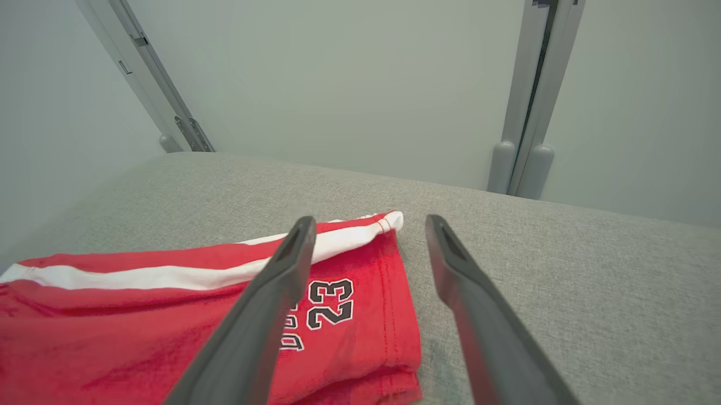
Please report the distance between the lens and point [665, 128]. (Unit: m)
0.418 m.
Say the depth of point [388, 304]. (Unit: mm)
172 mm.
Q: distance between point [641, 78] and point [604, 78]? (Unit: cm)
4.6 cm.
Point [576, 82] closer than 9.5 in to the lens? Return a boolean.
False
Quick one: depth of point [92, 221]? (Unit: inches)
13.7 in.
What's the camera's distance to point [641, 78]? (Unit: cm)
39.3 cm.
